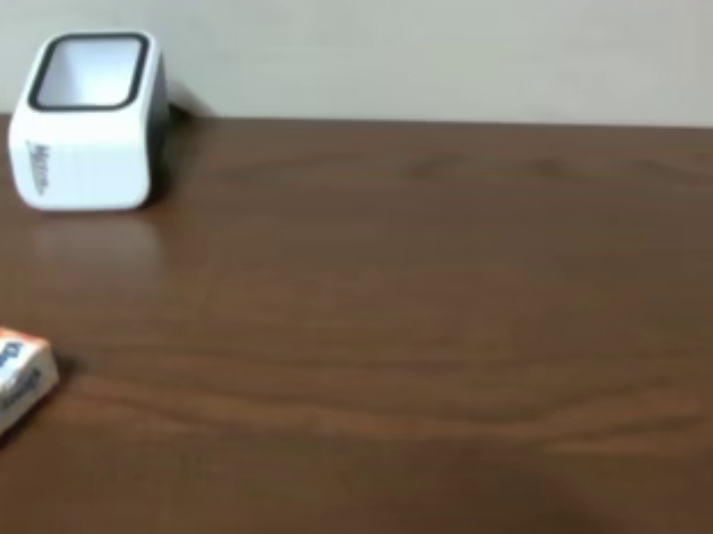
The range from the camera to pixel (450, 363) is thirty-six centimetres.
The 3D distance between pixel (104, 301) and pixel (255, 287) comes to eight centimetres.
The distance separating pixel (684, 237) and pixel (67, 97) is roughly forty centimetres.
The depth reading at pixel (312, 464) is thirty-one centimetres.
